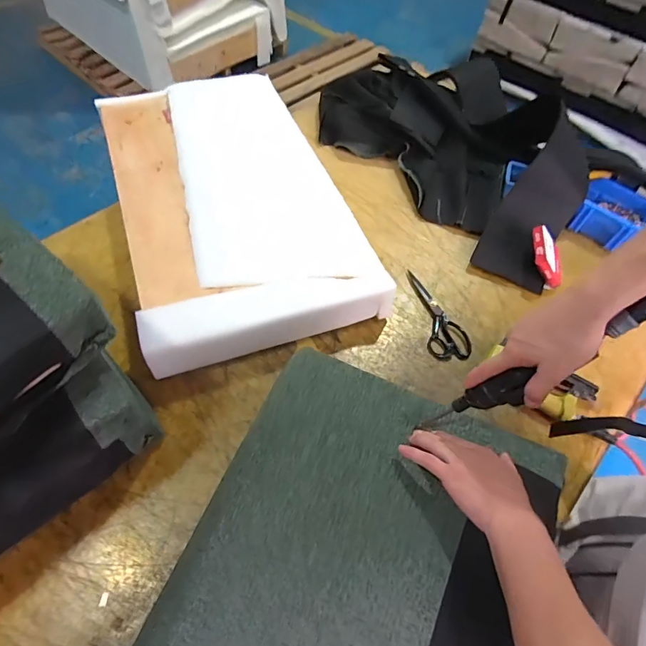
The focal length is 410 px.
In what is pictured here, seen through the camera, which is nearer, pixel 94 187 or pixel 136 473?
pixel 136 473

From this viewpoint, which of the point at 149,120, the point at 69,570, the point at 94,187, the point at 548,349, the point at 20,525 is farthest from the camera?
the point at 94,187

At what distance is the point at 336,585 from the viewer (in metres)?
0.475

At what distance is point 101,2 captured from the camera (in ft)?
6.820

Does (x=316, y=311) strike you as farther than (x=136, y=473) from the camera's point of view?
Yes

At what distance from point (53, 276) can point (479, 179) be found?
0.978 m

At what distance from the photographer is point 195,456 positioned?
0.654 m

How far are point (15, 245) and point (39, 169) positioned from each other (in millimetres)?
2056

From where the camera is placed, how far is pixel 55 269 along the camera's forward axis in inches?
17.49

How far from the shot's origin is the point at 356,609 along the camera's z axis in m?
0.465

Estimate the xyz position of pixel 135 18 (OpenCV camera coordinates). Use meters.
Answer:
(-0.883, -1.429, 1.983)

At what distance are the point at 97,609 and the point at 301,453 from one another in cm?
34.7

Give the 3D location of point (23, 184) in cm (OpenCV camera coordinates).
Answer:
(-145.4, -67.1, 198.9)

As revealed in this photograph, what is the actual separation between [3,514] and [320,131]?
108.2cm

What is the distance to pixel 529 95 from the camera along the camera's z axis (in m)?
2.392

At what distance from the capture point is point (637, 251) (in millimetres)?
375

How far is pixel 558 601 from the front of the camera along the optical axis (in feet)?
1.223

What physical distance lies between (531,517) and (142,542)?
0.522m

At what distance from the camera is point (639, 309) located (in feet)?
1.354

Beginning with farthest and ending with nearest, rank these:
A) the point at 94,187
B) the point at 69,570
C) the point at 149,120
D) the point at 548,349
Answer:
the point at 94,187 > the point at 149,120 > the point at 69,570 > the point at 548,349

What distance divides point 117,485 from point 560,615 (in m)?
0.591

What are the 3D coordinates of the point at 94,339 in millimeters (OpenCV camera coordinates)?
(-264, 19, 468)

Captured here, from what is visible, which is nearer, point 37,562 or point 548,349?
point 548,349
